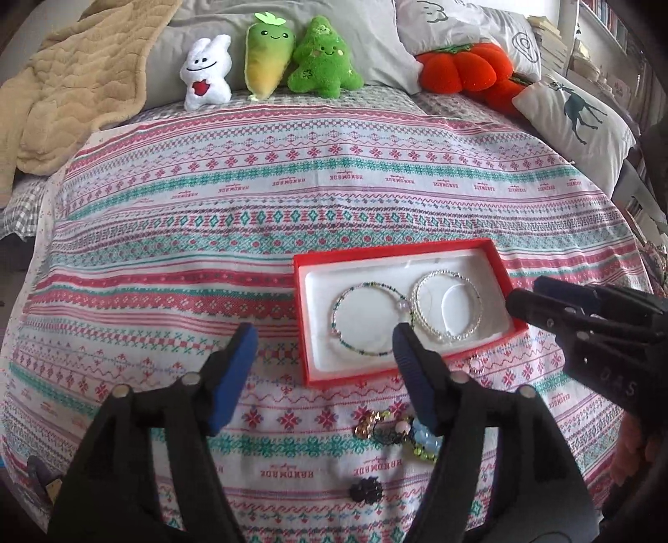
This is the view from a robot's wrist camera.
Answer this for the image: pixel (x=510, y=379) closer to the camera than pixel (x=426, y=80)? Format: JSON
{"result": true}

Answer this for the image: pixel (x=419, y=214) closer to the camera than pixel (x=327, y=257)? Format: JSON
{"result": false}

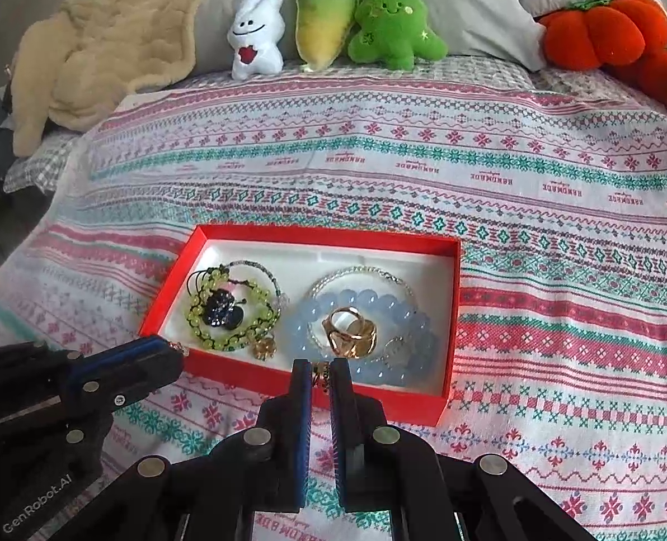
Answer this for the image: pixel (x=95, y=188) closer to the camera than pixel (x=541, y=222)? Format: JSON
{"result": false}

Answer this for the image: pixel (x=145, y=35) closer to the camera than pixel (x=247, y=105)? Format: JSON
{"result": false}

